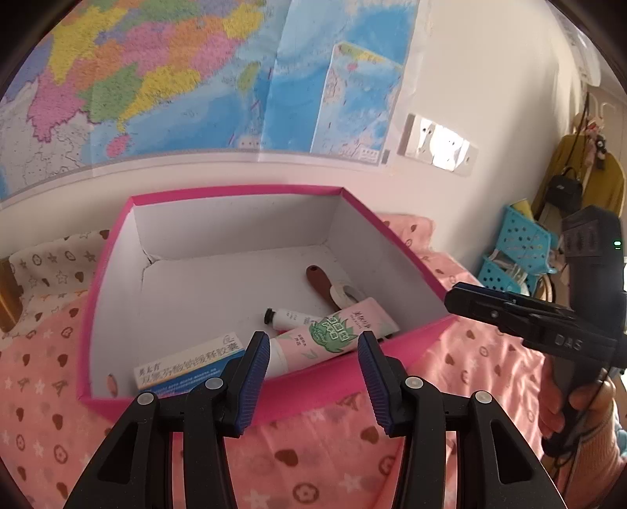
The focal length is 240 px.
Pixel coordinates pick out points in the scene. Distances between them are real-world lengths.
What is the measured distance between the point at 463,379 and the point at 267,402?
0.249 m

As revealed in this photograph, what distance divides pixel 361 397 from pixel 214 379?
7.29 inches

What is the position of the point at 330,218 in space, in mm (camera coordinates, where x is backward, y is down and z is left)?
(-363, -88, -24)

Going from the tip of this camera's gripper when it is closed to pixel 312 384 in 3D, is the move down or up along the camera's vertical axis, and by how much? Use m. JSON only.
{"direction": "down", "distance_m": 0.033}

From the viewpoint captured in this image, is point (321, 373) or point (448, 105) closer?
point (321, 373)

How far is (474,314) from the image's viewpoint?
0.454 feet

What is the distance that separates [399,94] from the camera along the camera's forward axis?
29.8cm

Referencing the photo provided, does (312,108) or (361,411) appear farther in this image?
(312,108)

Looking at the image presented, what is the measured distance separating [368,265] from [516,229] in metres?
0.723

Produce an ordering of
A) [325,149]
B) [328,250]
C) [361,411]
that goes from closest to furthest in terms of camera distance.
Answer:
[361,411], [325,149], [328,250]

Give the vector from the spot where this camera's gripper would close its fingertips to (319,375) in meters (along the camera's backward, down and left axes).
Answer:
(-0.002, 0.024, -0.003)

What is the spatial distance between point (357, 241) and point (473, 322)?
0.240 m

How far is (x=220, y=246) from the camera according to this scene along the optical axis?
320 millimetres

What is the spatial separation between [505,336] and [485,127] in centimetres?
48.5

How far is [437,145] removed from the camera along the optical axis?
0.387 m

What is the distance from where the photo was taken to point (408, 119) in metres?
0.336

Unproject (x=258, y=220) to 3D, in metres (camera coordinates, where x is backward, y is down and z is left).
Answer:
(-0.317, -0.075, 0.077)

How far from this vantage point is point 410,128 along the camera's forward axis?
0.349m

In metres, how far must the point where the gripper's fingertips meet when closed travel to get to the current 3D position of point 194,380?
0.116

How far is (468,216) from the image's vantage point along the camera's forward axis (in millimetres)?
579

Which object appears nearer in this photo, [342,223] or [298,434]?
[298,434]

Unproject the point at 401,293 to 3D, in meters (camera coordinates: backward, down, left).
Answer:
(-0.259, 0.020, -0.098)

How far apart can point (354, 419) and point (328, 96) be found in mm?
397

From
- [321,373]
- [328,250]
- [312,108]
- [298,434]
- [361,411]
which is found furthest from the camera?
[328,250]

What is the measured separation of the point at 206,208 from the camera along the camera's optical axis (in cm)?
27.3

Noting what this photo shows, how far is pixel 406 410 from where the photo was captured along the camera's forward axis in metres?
0.068

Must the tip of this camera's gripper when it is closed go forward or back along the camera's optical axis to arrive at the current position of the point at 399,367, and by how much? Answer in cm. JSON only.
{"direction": "back", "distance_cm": 4.3}
